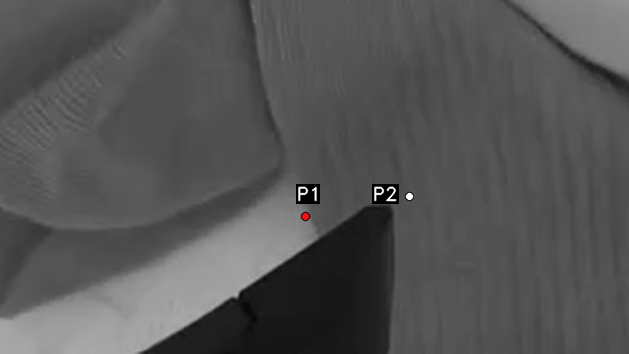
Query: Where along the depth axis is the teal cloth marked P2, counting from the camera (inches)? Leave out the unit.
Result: 5.9
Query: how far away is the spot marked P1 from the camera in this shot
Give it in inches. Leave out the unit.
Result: 7.1
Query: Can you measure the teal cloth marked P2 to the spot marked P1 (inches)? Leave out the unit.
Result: 1.4
